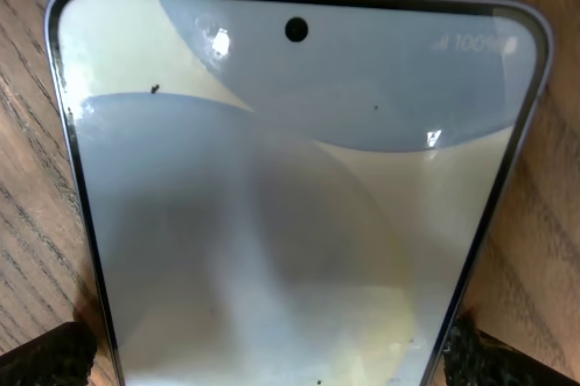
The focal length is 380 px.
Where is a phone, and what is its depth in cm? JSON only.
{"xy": [285, 175], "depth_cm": 7.2}
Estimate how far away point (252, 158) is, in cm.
7.0
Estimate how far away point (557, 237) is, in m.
0.08
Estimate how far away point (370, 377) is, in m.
0.10
